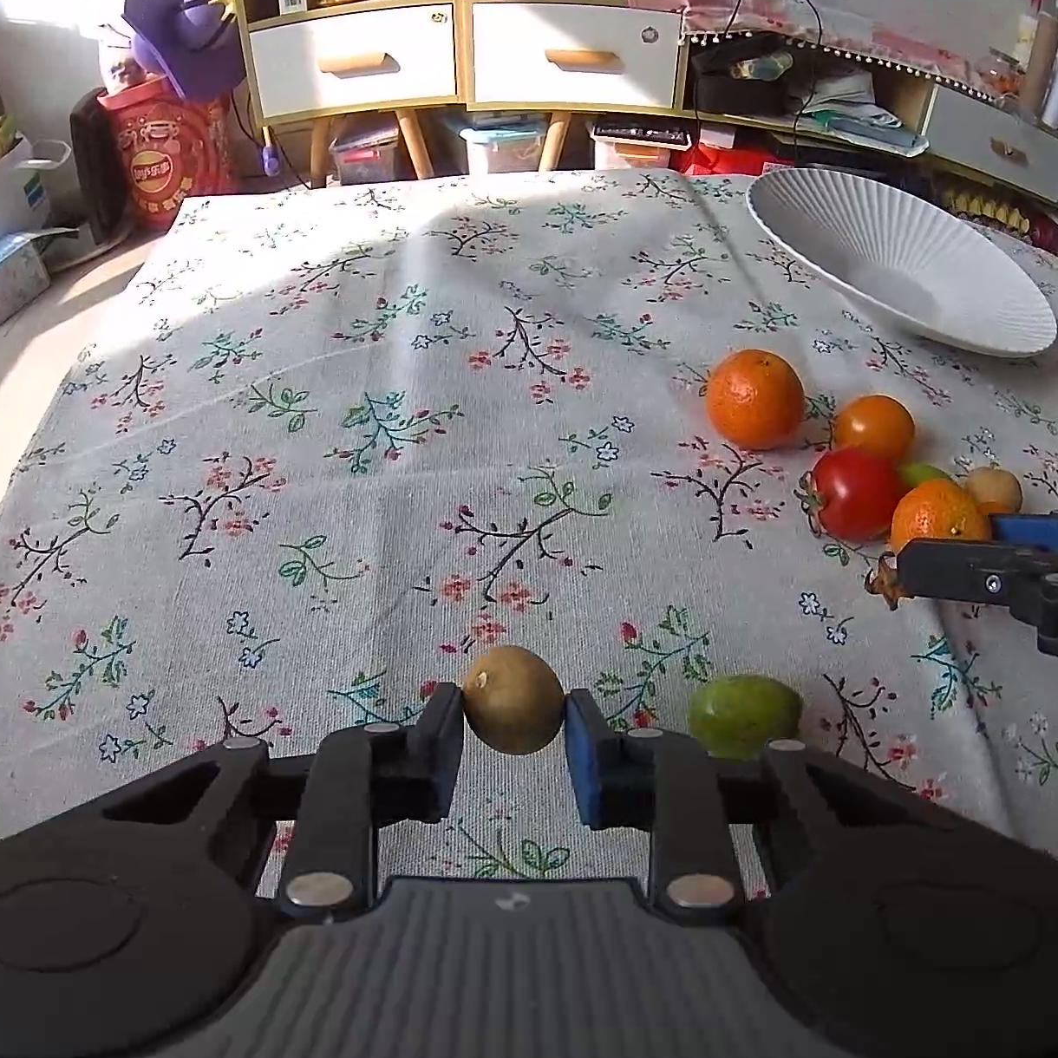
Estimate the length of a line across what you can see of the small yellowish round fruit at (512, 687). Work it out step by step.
Actual span ~ 2.5 cm
Edge pixels: (512, 645), (512, 754)
Span in the image = 754 - 645 = 109 px
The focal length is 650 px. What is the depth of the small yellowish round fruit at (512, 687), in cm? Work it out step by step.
Distance = focal length * actual span / span in the image = 650 * 2.5 / 109 = 14.9 cm
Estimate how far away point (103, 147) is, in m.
0.902
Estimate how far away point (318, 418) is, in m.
0.265
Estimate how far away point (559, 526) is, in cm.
23.3
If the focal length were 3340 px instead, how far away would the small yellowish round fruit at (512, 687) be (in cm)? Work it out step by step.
Distance = focal length * actual span / span in the image = 3340 * 2.5 / 109 = 76.6 cm
